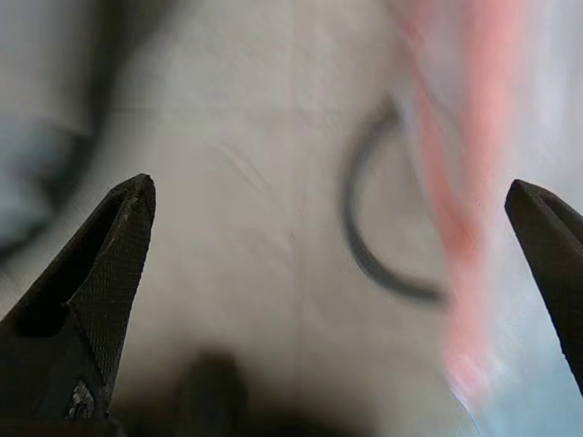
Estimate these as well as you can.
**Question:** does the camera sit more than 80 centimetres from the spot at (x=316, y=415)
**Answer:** No

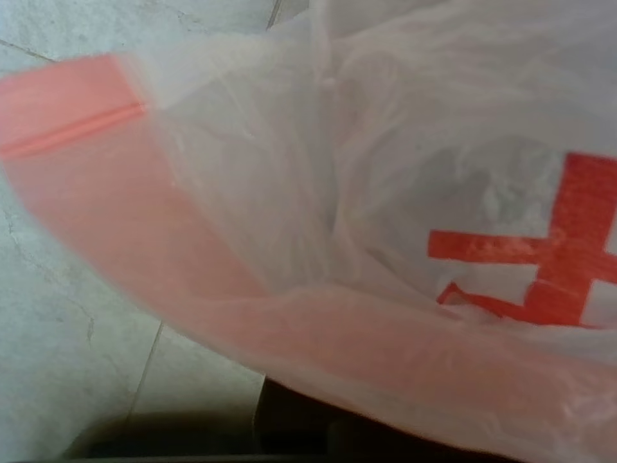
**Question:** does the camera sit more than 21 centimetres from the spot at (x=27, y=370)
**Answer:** Yes

